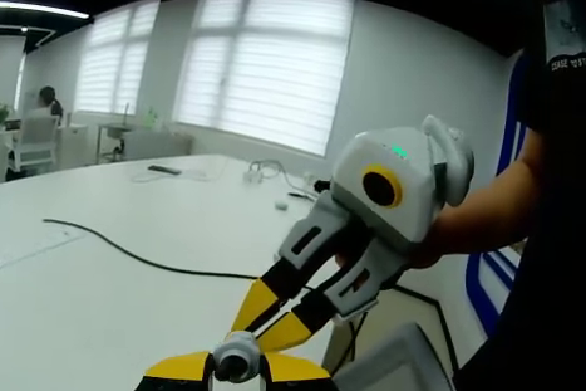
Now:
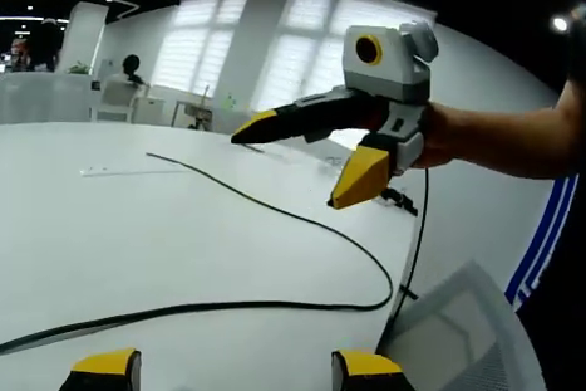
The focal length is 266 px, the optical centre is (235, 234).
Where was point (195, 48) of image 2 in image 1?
[112, 66]
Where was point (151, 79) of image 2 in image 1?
[73, 106]
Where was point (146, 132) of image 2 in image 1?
[51, 185]
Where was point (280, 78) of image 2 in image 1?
[199, 83]
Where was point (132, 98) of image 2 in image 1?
[53, 132]
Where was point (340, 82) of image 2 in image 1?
[261, 76]
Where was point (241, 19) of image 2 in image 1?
[154, 28]
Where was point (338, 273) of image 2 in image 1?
hidden
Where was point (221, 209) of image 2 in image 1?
[111, 288]
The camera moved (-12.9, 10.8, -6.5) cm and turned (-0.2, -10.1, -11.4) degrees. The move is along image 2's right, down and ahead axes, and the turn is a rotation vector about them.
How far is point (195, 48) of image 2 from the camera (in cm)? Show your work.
Match in image 1: (112, 66)
Lens distortion: too large to triangulate
Depth ~ 352.1 cm
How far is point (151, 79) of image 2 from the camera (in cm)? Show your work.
Match in image 1: (73, 106)
Lens distortion: too large to triangulate
Depth ~ 429.0 cm
